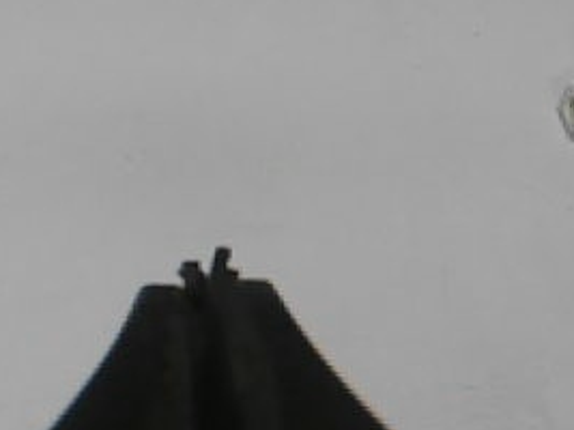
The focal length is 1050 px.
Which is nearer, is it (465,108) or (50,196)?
(50,196)

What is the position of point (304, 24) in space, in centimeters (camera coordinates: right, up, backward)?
(0.7, 7.8, -42.9)

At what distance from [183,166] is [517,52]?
149 millimetres

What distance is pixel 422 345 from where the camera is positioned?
360 mm

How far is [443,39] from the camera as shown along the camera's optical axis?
1.428 ft

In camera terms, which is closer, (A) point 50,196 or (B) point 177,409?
(B) point 177,409

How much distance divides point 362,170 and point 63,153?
0.363 feet

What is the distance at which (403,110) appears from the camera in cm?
41.2

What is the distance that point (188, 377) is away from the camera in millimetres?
100

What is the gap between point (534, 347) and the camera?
1.199 ft

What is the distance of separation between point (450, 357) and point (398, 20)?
0.491 ft

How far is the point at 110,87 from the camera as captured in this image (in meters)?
0.399

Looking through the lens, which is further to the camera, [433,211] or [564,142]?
[564,142]

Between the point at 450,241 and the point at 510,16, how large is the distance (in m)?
0.118

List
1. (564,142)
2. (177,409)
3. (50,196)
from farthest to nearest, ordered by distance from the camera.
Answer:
(564,142) > (50,196) > (177,409)

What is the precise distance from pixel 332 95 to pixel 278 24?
0.041 metres

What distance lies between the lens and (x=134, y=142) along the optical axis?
0.387 metres

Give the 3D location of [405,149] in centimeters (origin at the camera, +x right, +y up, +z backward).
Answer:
(4.5, 2.5, -40.3)

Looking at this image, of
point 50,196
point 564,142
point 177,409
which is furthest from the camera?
point 564,142

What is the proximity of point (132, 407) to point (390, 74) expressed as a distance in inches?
13.39

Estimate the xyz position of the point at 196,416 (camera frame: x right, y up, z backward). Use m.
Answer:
(-0.009, -0.019, -0.100)

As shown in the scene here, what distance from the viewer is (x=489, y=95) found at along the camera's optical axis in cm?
42.2

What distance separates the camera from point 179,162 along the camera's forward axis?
38.6cm
